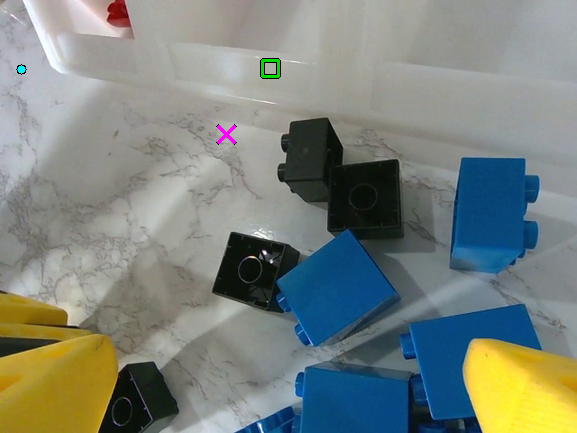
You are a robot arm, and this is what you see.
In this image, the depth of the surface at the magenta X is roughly 0.227 m.
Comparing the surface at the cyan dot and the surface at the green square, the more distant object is the surface at the cyan dot.
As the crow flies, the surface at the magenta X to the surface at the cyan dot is 0.273 m.
